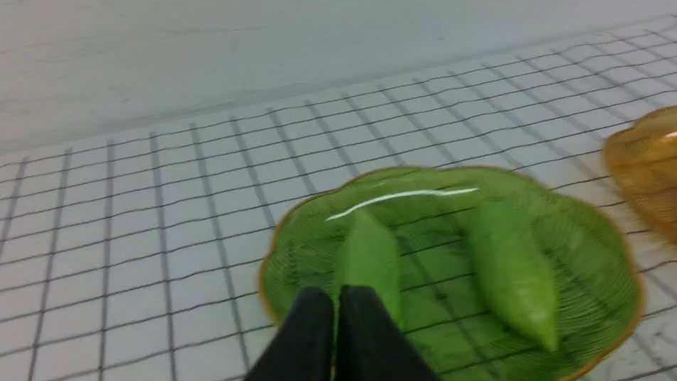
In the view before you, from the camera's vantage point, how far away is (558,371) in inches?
14.35

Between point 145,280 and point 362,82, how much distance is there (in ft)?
1.370

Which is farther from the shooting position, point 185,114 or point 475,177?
point 185,114

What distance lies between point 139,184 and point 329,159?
0.193 m

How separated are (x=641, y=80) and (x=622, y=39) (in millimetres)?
140

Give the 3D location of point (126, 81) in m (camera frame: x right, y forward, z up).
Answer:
(-0.246, 0.736, 0.127)

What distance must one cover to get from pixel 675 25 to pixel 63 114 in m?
0.818

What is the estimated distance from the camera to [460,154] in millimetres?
646

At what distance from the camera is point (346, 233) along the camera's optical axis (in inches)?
20.50

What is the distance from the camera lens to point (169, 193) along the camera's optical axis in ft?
2.026

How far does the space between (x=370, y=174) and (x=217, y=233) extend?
0.143 m

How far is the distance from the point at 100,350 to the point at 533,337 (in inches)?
11.38

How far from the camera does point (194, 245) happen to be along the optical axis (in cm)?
54.4

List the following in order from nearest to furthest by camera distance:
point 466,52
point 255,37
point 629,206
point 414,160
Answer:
point 629,206 < point 414,160 < point 255,37 < point 466,52

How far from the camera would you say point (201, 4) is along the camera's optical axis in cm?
71.6

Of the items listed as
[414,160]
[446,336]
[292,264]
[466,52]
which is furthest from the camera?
[466,52]

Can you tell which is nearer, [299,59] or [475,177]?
[475,177]

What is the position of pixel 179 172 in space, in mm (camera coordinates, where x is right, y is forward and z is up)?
(-163, 654, 19)

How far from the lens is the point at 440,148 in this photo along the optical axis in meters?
0.657

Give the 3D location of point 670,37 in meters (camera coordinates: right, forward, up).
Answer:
(0.445, 0.870, 0.205)

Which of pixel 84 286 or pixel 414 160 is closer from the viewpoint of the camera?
pixel 84 286

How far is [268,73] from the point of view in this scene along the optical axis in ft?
2.578

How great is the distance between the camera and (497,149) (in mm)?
649
